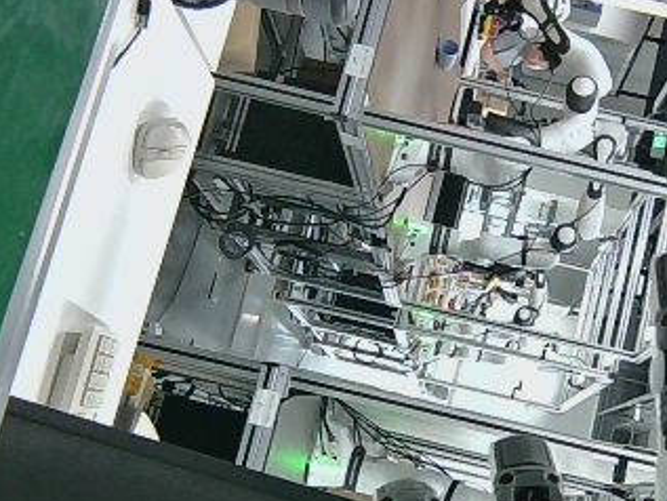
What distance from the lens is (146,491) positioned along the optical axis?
1.574 ft

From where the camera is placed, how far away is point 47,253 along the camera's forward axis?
0.277 m

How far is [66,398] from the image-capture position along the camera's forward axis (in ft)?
3.293

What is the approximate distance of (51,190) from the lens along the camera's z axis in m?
0.270

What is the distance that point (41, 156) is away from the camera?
0.260 metres

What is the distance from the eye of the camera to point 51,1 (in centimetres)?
24.8

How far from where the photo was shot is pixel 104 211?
103.4 centimetres

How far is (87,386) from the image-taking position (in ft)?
3.408
